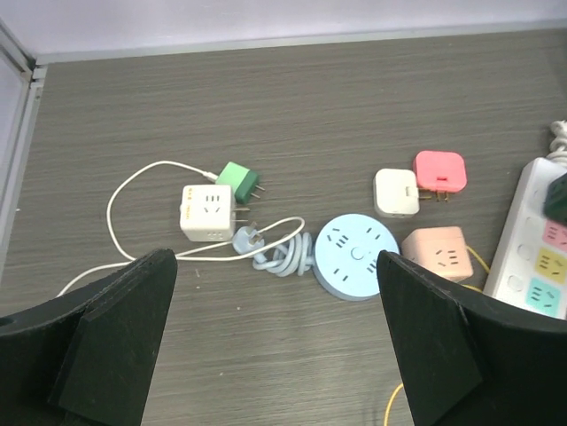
the white power strip seen at (528, 270) distance from viewpoint: 39.4 centimeters
remaining stroke from the jaw tips to the pink adapter seen at (439, 170): 25.8 centimeters
gripper advance needed to reach the small white adapter seen at (396, 193): 22.7 centimeters
lateral gap from the gripper to the small white adapter seen at (396, 193): Right: 15.1 centimeters
the white power strip seen at (528, 270) lateral position vs fingertips: Right: 28.4 centimeters
the round blue socket offset left or right of the jaws: Right: 8.1 centimeters
sideways offset of the pink adapter seen at (439, 170) from fingertips: Right: 21.4 centimeters
